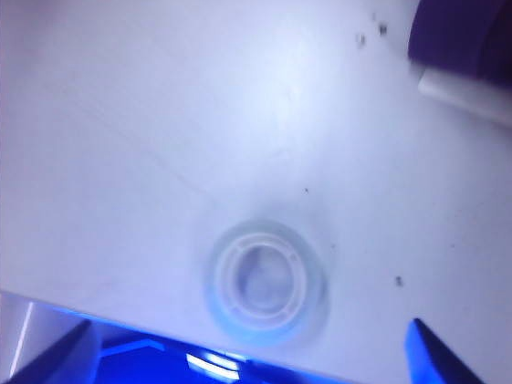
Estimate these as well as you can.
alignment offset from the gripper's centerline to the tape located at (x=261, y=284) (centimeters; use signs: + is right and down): (-0.5, 5.3)
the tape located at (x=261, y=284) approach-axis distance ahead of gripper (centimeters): 6.1
